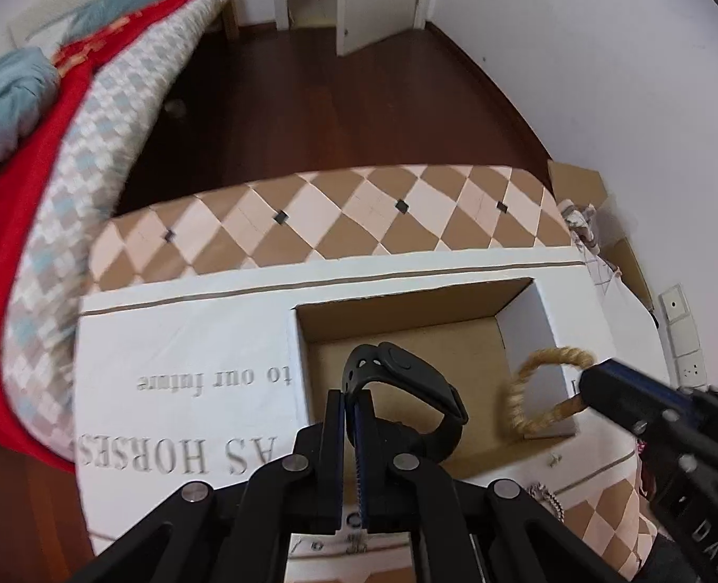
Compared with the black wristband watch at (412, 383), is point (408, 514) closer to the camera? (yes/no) yes
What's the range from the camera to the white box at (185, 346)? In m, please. 0.25
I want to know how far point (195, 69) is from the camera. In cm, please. 125
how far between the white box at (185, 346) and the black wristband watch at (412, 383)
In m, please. 0.21
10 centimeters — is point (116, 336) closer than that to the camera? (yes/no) no
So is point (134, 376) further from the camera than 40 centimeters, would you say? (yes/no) no
